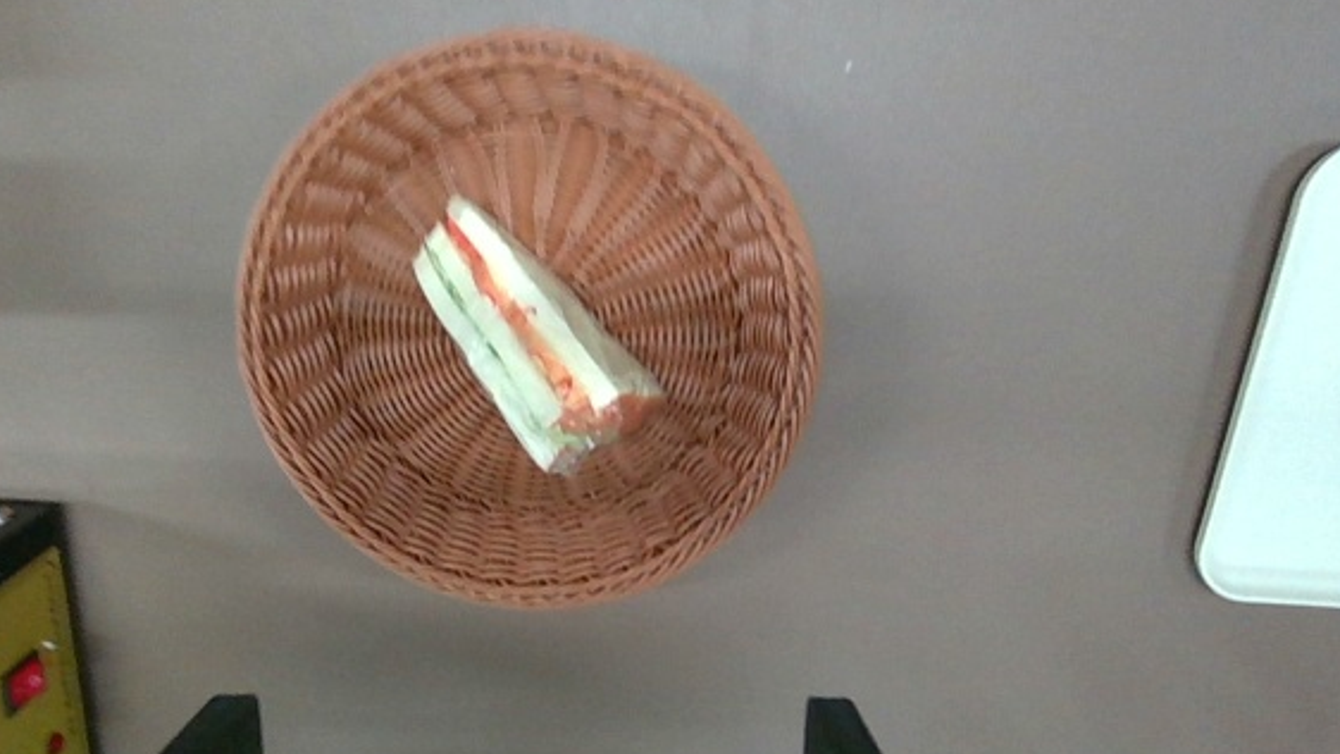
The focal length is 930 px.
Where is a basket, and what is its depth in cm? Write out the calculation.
Pixel: (315, 428)
Opposite edges: (323, 112), (736, 526)
Apparent size = √((736 − 323)² + (526 − 112)²) = 585 px
Real size ≈ 29.1 cm
Depth = focal length × real size ÷ apparent size = 930 × 29.1 ÷ 585 = 46.3 cm
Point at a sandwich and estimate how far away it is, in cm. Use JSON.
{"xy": [532, 337], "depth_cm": 42.0}
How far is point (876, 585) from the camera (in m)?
0.562
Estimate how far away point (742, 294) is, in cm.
49.3
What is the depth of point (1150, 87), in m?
0.475
